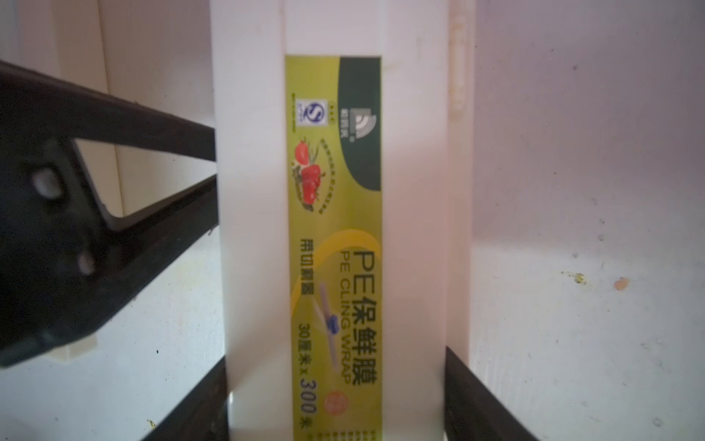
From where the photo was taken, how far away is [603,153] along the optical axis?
14.8 centimetres

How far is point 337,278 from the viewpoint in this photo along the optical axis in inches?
2.89

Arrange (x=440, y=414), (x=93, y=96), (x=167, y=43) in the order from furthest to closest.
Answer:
1. (x=167, y=43)
2. (x=440, y=414)
3. (x=93, y=96)

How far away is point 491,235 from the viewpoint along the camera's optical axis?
6.49 inches

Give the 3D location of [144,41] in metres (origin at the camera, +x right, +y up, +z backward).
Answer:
(-0.183, 0.154, -0.227)

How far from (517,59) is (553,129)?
48 mm

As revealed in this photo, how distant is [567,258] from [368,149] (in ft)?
0.530

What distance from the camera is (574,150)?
5.98 inches

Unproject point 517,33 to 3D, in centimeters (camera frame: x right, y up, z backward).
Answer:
(11.1, 11.1, -15.7)

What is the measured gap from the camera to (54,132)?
0.208ft

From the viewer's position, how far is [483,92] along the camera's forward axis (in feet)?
0.534

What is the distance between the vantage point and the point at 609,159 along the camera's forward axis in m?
0.148

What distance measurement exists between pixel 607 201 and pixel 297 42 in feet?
0.634

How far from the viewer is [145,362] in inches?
9.76

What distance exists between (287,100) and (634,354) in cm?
23.4

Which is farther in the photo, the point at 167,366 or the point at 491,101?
the point at 167,366

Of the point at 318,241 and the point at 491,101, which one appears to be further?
the point at 491,101
